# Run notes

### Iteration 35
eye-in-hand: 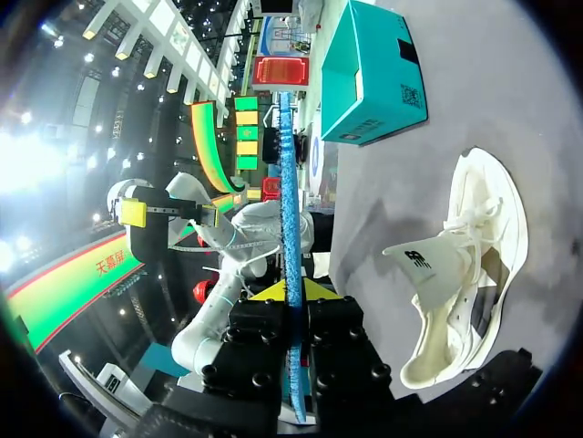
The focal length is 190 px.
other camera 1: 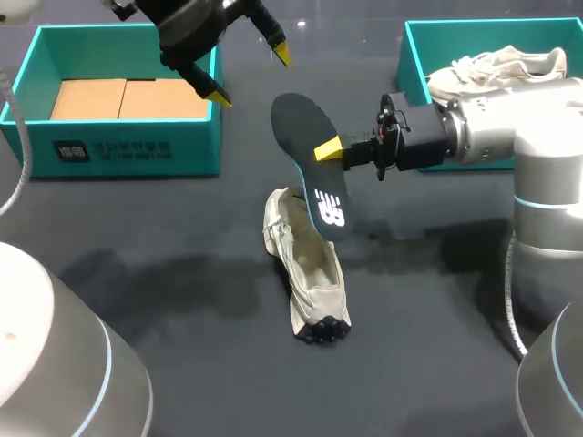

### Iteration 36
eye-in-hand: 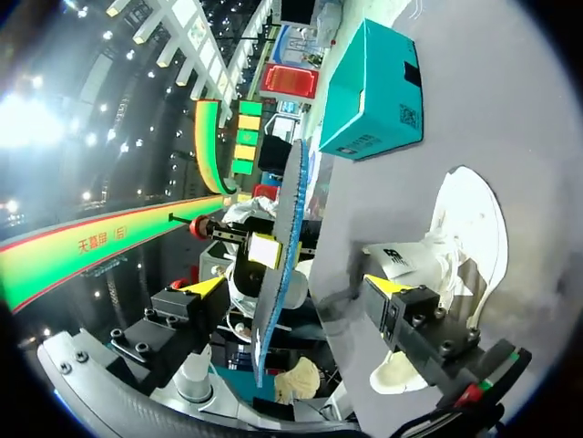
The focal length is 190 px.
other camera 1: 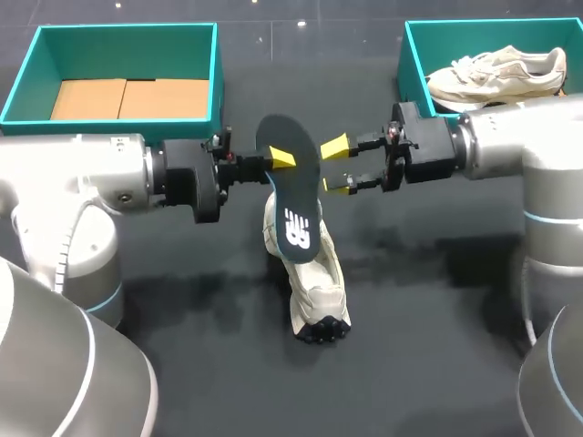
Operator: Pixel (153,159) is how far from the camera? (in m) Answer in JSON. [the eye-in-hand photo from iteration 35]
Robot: {"estimate_m": 4.66}
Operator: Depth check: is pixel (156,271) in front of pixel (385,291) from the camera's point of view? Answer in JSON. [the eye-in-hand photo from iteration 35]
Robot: {"estimate": false}
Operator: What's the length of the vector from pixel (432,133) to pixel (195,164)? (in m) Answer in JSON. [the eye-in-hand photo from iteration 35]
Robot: {"estimate_m": 7.94}
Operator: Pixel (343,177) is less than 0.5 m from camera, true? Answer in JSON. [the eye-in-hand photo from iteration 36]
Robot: {"estimate": false}
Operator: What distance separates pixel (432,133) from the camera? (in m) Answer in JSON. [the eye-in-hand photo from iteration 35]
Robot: {"estimate_m": 0.26}
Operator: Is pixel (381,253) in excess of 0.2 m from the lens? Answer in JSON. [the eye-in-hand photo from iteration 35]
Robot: {"estimate": true}
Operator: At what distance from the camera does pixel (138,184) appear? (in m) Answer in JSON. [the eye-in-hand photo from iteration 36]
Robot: {"estimate_m": 4.37}
